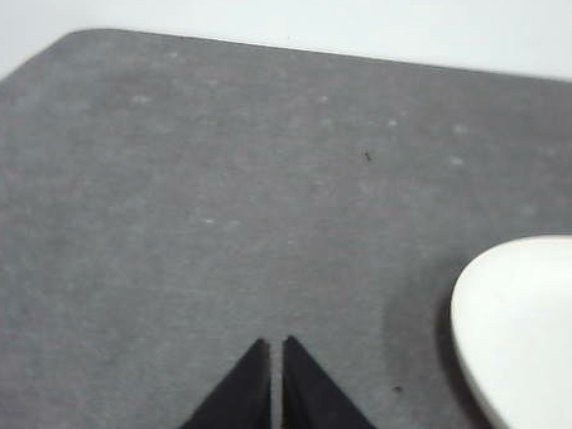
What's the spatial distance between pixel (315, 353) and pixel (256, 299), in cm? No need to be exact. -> About 5 cm
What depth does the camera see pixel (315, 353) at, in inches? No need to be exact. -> About 11 in
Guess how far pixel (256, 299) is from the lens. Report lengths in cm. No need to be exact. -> About 31 cm
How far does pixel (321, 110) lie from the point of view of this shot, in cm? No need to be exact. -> About 55 cm
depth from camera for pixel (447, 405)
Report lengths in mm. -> About 267 mm
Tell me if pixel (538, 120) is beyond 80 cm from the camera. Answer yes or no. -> No
